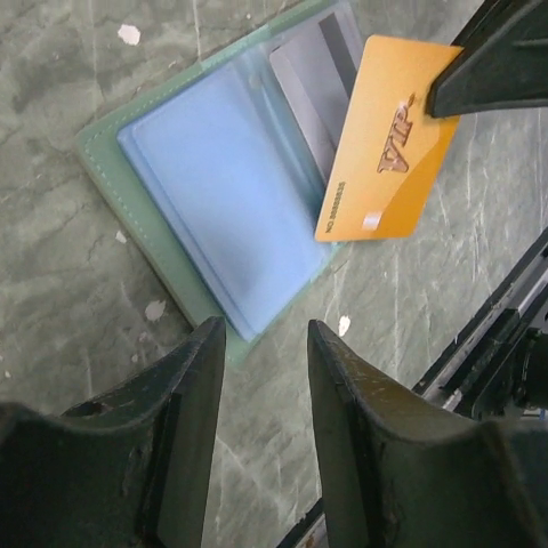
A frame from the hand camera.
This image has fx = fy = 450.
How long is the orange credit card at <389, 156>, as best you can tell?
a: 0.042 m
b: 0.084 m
b
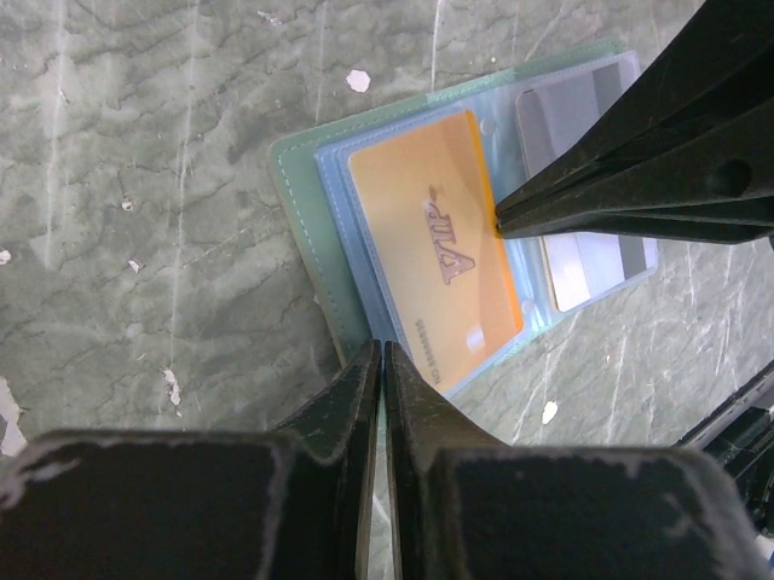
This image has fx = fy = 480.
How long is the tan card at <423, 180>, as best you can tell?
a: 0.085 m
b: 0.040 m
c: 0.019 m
a
